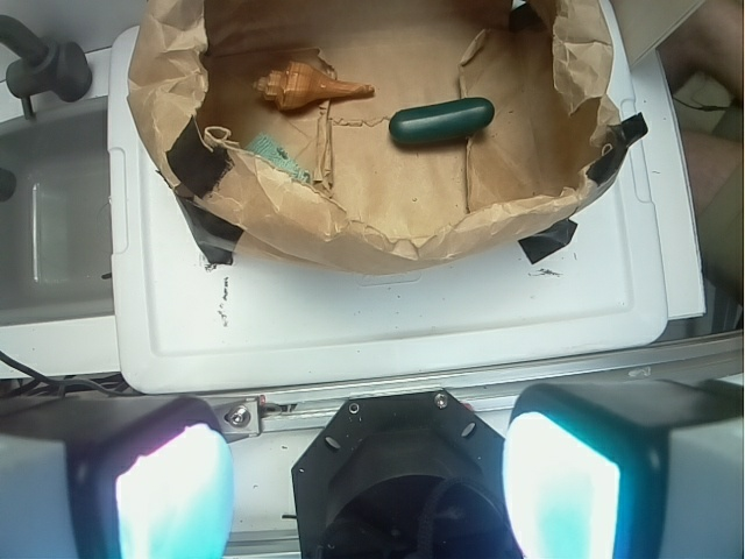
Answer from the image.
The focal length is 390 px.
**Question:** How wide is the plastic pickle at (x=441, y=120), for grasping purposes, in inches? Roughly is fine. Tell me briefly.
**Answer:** The plastic pickle at (x=441, y=120) measures 1 inch across.

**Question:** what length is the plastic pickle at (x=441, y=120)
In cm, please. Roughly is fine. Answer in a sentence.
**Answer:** Based on the photo, the length of the plastic pickle at (x=441, y=120) is estimated at 7 centimetres.

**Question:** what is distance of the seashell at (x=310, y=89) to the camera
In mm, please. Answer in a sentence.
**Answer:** In camera coordinates, the seashell at (x=310, y=89) has a depth of 268 millimetres.

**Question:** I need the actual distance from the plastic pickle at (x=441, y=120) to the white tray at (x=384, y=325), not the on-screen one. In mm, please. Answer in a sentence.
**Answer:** In the real scene, the plastic pickle at (x=441, y=120) and the white tray at (x=384, y=325) are separated by 150 millimetres, point to point.

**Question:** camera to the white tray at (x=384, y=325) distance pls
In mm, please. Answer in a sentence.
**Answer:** The white tray at (x=384, y=325) appears at a camera distance of 279 millimetres.

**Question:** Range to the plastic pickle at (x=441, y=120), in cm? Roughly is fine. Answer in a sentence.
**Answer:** The z-distance from the camera to the plastic pickle at (x=441, y=120) is 27 centimetres.

